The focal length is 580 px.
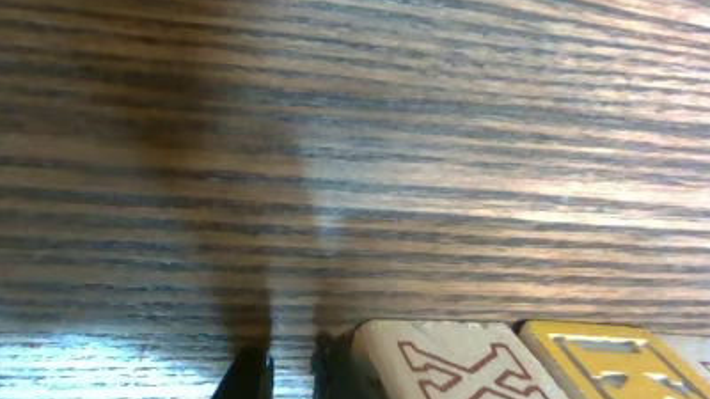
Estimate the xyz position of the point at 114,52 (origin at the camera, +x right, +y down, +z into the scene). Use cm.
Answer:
(-2.9, -1.8, 6.7)

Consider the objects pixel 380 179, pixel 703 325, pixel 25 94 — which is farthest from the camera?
pixel 703 325

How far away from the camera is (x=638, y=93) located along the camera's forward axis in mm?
93

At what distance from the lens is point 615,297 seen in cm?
11.4

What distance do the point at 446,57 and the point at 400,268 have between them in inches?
1.37

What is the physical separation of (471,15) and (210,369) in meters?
0.068

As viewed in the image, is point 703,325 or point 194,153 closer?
point 194,153

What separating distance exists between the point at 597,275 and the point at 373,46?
63mm

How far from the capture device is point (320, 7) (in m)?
0.072

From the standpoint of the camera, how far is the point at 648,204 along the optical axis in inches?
4.15

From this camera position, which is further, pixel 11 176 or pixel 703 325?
pixel 703 325

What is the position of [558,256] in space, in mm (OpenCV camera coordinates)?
(35, 10, 105)

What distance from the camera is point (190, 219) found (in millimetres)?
80

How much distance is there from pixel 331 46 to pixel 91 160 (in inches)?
1.37

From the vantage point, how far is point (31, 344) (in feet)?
0.270

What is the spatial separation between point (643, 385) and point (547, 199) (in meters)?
0.034

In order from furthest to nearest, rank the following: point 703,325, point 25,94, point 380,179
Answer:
1. point 703,325
2. point 380,179
3. point 25,94

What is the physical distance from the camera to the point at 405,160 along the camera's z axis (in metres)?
0.086

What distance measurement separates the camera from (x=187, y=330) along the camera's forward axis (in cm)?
8.9

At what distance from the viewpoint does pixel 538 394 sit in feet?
0.306

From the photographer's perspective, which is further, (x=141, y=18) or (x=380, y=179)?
(x=380, y=179)

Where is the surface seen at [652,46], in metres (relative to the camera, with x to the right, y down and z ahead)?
(0.044, -0.023, 0.090)

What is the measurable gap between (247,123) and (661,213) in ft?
0.247
